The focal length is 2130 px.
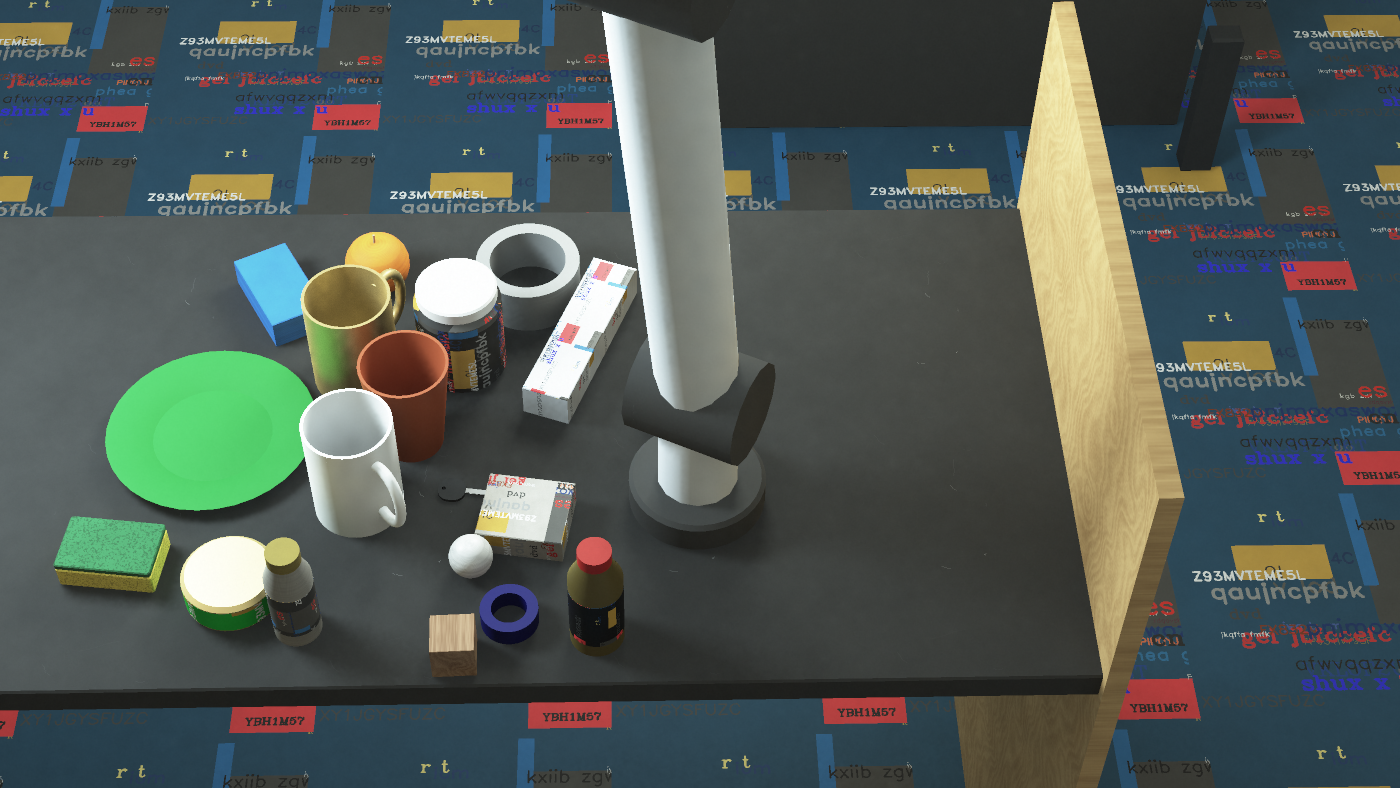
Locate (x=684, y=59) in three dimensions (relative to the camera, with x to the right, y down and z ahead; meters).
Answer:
(-0.011, -0.229, 1.453)

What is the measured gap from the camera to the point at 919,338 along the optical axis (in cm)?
212.5

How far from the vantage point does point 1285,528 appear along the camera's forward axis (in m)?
2.95

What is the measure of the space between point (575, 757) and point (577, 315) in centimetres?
80.7

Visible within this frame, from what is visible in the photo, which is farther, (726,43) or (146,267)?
(726,43)

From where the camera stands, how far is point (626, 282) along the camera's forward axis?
6.959ft

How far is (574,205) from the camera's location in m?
3.35

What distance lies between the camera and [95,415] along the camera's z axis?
204.4 cm

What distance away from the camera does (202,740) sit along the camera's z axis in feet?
8.86

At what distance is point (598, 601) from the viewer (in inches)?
71.19

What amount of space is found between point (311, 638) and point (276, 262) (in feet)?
1.46

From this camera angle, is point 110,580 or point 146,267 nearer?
point 110,580

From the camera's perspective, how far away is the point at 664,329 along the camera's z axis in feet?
5.69

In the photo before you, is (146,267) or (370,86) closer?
(146,267)

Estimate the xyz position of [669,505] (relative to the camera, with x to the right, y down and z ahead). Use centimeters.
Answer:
(-2.8, 10.2, 193.8)

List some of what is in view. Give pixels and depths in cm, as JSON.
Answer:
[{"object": "ball", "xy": [470, 556], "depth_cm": 189.6}, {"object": "box", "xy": [527, 516], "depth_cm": 193.7}]

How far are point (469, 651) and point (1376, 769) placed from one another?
1.39 m

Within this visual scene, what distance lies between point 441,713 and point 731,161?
3.644 feet
